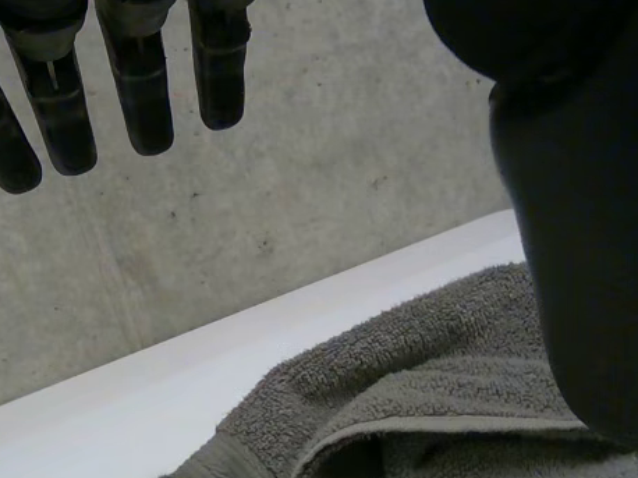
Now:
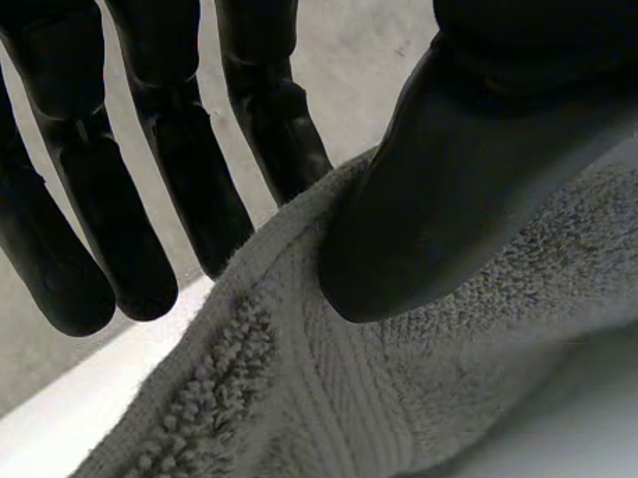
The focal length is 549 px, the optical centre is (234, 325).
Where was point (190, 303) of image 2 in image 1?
[82, 389]
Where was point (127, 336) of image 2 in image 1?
[13, 406]
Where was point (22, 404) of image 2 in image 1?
out of view
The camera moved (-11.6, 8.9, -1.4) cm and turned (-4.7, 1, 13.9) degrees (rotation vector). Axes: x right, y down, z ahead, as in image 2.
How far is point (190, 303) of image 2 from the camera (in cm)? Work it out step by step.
In image 1: (82, 389)
Lens distortion: small
Without the rotation = (82, 389) rotated by (4.7, -1, -13.9) degrees = (87, 380)
Parallax in x = 87 - 190 = -103 px
Pixels from centre = 87 - 234 = -147 px
Depth = (focal length * move right - pixels from centre * move ahead) / parallax = (549 * (-11.6) - (-147) * (-1.4)) / (-103) = (-6368.4 - 205.8) / (-103) = -6574.2 / (-103) = 63.8 cm
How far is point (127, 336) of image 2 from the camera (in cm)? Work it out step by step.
In image 1: (13, 406)
Lens distortion: small
Without the rotation = (13, 406) rotated by (4.7, -1, -13.9) degrees = (25, 413)
Parallax in x = 25 - 127 = -102 px
Pixels from centre = 25 - 234 = -209 px
Depth = (focal length * move right - pixels from centre * move ahead) / parallax = (549 * (-11.6) - (-209) * (-1.4)) / (-102) = (-6368.4 - 292.6) / (-102) = -6661 / (-102) = 65.3 cm
